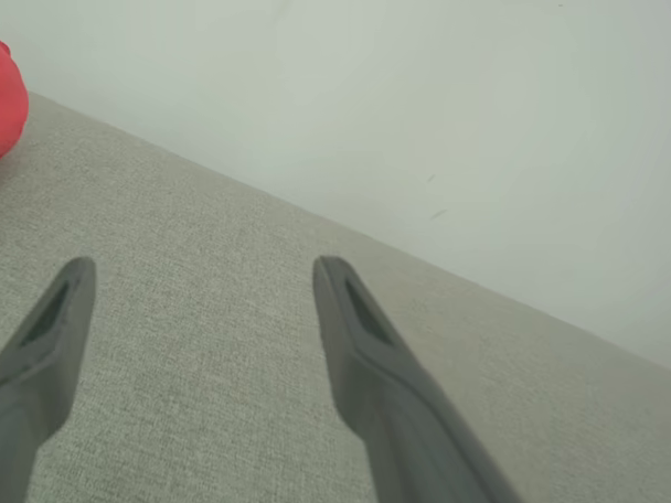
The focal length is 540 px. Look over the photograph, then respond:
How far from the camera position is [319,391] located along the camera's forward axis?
281 mm

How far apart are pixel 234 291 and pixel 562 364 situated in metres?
0.284

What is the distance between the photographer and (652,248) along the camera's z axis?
0.732m

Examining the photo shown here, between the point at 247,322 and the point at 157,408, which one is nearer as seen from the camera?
the point at 157,408

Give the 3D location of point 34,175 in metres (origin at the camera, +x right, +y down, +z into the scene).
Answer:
(-0.190, -0.050, 0.308)

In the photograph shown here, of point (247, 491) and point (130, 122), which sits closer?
point (247, 491)

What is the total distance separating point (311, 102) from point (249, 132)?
0.251ft

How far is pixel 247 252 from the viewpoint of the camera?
358mm

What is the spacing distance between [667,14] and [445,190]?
26.4cm

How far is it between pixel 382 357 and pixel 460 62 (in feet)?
1.890

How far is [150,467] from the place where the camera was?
20.0 cm

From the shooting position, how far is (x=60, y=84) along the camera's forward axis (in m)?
0.560

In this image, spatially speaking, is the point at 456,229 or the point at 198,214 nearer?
the point at 198,214

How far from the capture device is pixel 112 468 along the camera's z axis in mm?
190

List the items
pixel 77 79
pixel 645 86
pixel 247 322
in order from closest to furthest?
1. pixel 247 322
2. pixel 77 79
3. pixel 645 86

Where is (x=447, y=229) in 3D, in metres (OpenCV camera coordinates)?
(0.130, -0.026, 0.696)

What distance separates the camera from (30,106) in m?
0.400

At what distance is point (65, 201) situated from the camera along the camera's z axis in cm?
30.0

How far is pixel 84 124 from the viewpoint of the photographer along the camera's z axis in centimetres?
41.9

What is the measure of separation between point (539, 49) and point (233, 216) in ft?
1.300

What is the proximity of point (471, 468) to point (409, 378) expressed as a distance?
15 mm

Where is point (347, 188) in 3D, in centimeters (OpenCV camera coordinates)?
(1.2, -7.5, 65.9)

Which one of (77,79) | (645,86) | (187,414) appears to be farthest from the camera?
(645,86)
